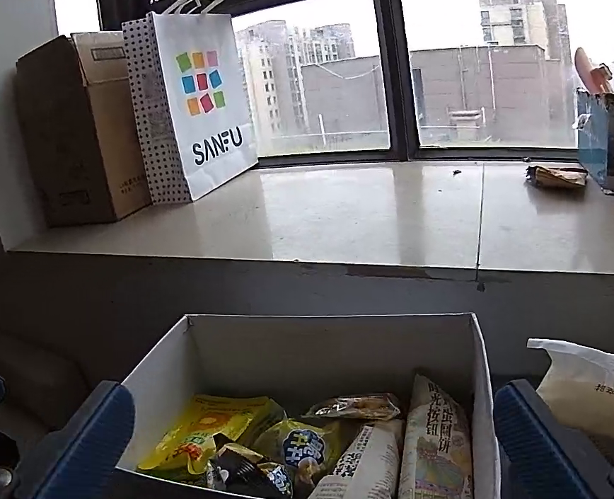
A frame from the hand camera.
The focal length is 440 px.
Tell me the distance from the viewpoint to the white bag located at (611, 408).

0.262 m

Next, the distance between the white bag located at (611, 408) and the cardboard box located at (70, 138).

0.945 m

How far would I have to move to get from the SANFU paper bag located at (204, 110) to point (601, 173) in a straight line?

0.799 m

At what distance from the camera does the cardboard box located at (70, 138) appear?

0.769 m

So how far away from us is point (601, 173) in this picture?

0.601 m

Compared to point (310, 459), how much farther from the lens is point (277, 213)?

0.384 m

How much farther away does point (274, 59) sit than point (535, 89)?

0.203 m

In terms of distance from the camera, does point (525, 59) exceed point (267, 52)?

nope

